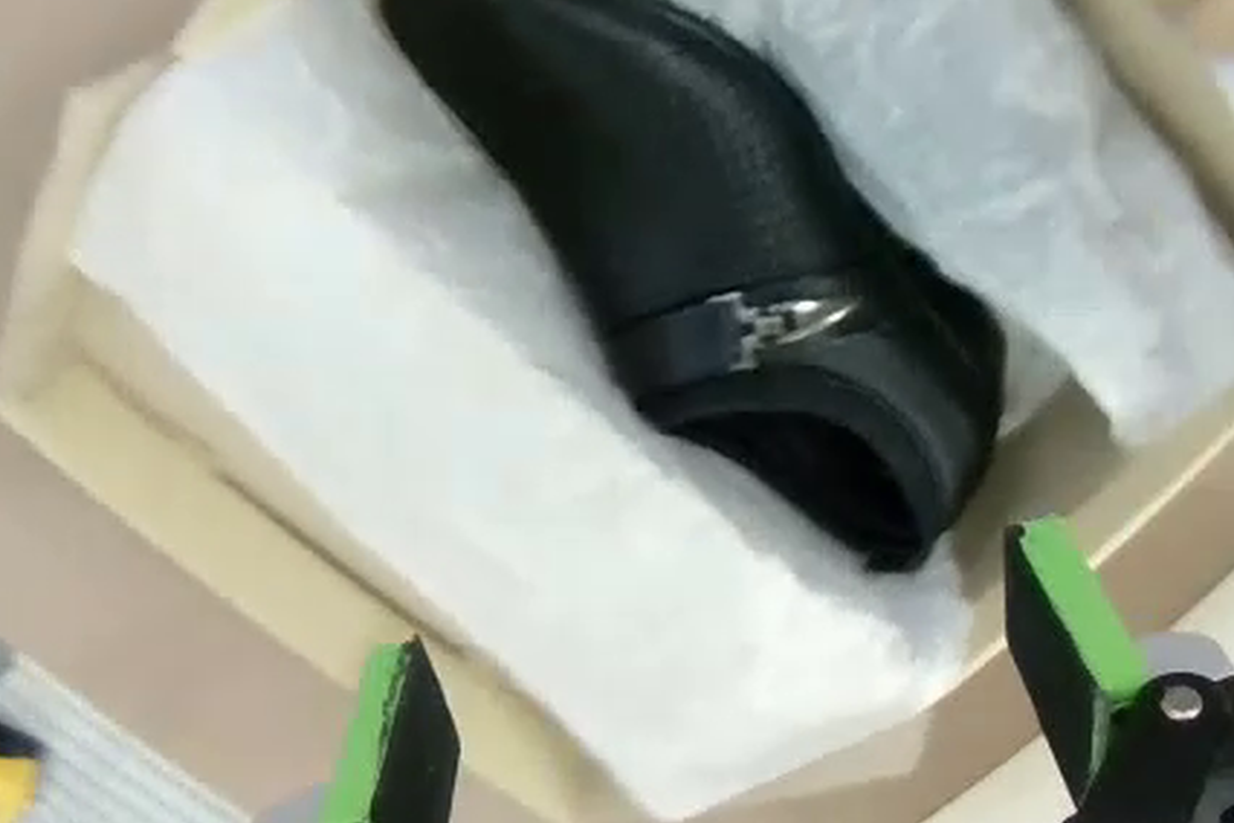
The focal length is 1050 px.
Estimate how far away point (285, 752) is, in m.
0.524
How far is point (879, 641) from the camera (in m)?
0.347
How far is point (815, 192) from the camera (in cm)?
32.4
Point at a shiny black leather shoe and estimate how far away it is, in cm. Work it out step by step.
Position in the image: (690, 247)
Edge pixels: (589, 321), (816, 122)
Apparent size = sqrt((816 - 589)**2 + (321 - 122)**2) = 302 px
Real size ~ 9.7 cm
Distance = focal length * real size / apparent size = 1050 * 9.7 / 302 = 33.7 cm
